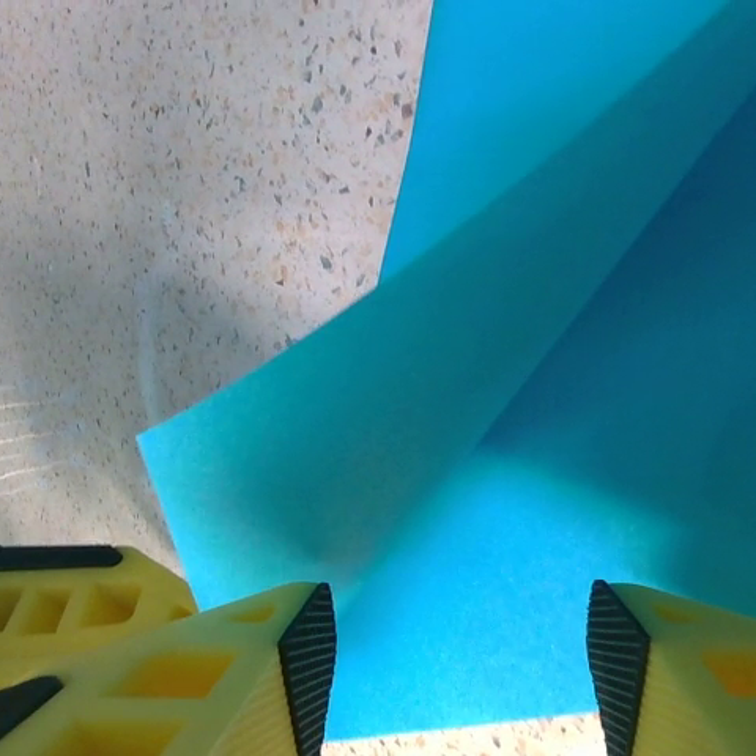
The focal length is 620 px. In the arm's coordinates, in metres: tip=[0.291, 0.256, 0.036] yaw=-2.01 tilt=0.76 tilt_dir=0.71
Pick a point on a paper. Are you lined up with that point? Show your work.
Paper: pixel (466, 452)
Spot straight below the gripper: (561, 550)
Gap right in the picture ≈ -0.020 m
Gap up in the picture ≈ 0.016 m
Picture right, in the arm's axes = (cos(yaw), sin(yaw)) = (cos(-2.01), sin(-2.01)) = (-0.425, -0.905)
Picture up, in the arm's axes = (-sin(yaw), cos(yaw)) = (0.905, -0.425)
Move = gap right × picture right + gap up × picture up = -0.020 × (-0.425, -0.905) + 0.016 × (0.905, -0.425) = (0.023, 0.011) m
Target = tip + move = (0.291, 0.256) + (0.023, 0.011) = (0.314, 0.267) m
Length of the move = √(0.023² + 0.011²) = 0.025 m
Lined up (within 0.02 m)? 0.025 ≥ 0.02, so no
